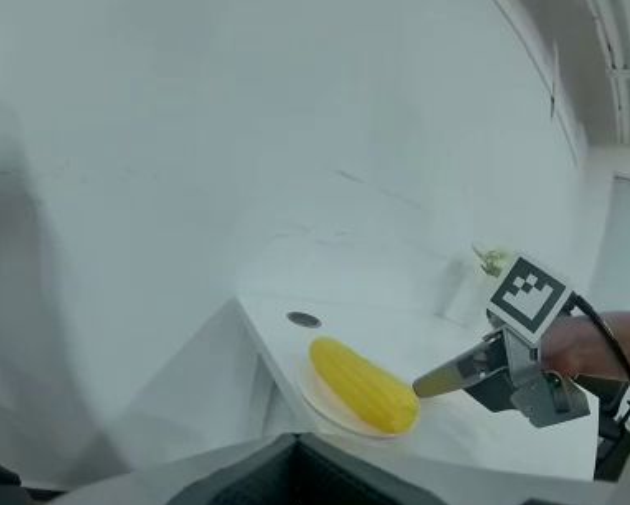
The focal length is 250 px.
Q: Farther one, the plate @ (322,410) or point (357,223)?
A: Point (357,223).
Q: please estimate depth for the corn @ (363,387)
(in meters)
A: 0.229 meters.
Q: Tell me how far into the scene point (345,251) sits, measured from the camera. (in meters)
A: 0.641 meters.
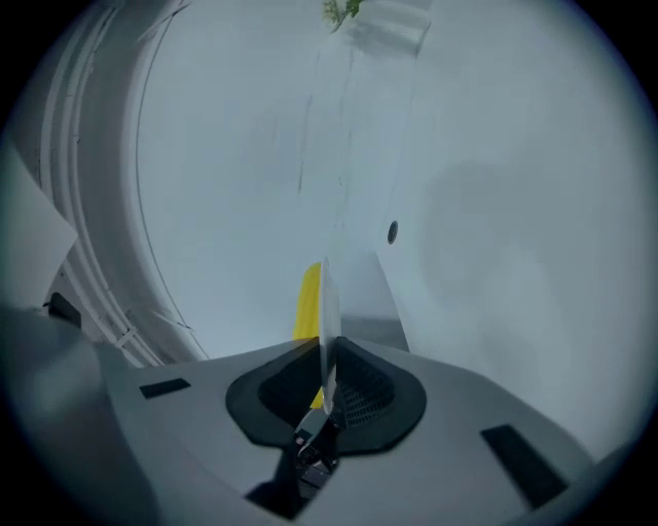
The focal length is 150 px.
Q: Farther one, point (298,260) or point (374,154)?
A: Point (298,260).
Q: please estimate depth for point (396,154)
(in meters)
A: 0.428 meters.
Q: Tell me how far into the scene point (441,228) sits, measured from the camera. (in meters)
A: 0.216 meters.
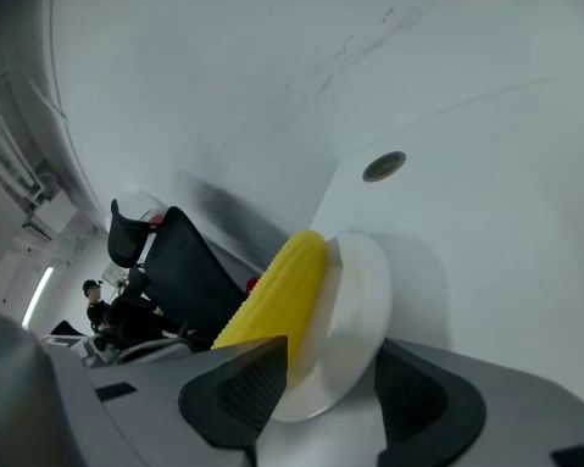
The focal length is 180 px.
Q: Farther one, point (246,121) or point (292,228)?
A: Point (292,228).
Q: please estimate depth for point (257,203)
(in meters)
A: 0.637 meters.
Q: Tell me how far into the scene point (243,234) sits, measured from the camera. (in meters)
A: 0.866 meters.
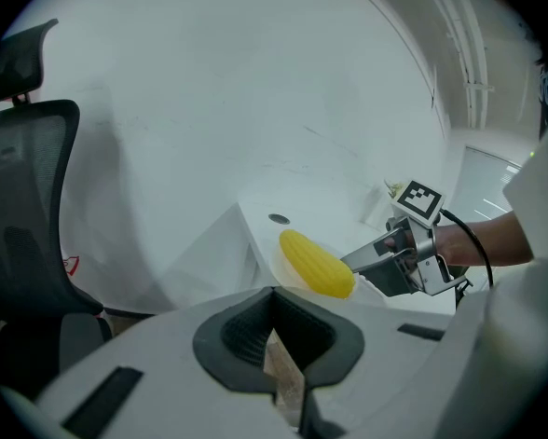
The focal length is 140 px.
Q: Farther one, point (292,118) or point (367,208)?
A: Point (367,208).
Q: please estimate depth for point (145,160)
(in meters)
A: 0.316 meters.
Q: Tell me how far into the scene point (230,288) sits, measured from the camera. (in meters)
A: 0.674 meters.
